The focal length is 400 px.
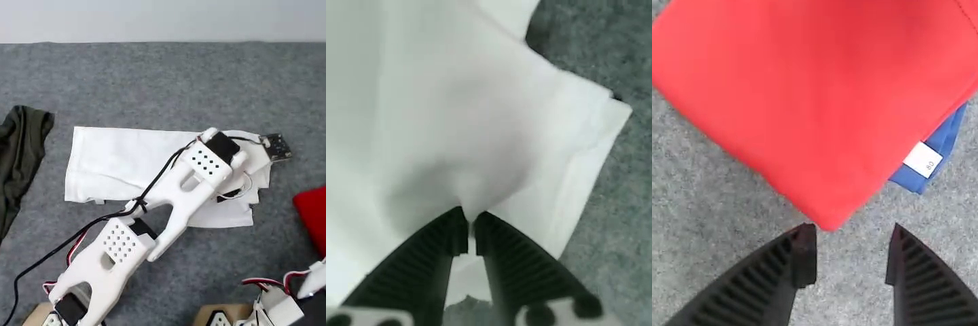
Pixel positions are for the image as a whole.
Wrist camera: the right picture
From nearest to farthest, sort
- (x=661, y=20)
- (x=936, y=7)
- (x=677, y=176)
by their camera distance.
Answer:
(x=936, y=7)
(x=661, y=20)
(x=677, y=176)

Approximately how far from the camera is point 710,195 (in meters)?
0.257

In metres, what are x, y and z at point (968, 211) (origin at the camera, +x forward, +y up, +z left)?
(0.264, -0.033, -0.104)

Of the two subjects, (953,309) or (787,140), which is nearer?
(953,309)

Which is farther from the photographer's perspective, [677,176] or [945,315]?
[677,176]

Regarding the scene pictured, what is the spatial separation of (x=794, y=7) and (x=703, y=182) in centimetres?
12.0

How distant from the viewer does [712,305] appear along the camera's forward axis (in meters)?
0.092

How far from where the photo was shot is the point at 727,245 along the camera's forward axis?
0.265 meters

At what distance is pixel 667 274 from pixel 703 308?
0.195 meters

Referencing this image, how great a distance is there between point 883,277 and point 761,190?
0.335 ft

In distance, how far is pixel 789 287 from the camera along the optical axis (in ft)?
0.368

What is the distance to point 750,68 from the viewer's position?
21.3cm

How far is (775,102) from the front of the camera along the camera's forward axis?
215 millimetres

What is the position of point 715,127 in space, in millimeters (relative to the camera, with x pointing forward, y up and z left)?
(223, 19, 54)

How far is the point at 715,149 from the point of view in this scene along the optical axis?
0.823 ft

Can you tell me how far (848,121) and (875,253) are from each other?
0.102 meters

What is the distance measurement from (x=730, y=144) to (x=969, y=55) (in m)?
0.136

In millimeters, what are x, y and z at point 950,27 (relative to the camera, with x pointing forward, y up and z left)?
(194, 67, -67)

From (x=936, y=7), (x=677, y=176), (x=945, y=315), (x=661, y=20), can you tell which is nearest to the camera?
(x=945, y=315)

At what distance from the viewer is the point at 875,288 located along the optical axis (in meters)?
0.271

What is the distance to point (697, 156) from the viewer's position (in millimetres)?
252

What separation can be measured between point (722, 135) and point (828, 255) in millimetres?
106

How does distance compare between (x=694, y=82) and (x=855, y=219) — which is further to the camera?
(x=855, y=219)
